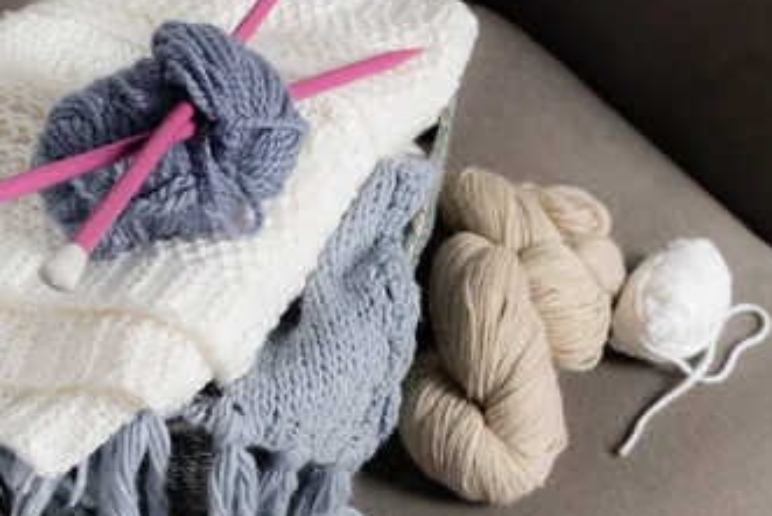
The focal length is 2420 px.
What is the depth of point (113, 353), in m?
1.241
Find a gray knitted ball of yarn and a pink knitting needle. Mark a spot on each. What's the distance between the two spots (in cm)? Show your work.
Gray knitted ball of yarn: pixel (190, 166), depth ≈ 124.5 cm
Pink knitting needle: pixel (71, 166), depth ≈ 122.8 cm
Gap in the image plane ≈ 5.9 cm
Depth gap = 124.5 − 122.8 = 1.7 cm
Distance = √(gap in the image plane² + depth gap²) = √(5.9² + 1.7²) = 6.1 cm
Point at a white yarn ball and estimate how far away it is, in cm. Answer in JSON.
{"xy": [672, 302], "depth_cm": 148.2}
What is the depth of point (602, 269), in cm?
150.8
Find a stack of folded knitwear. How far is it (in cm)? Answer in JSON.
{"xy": [173, 286], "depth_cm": 125.1}
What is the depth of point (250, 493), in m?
1.309
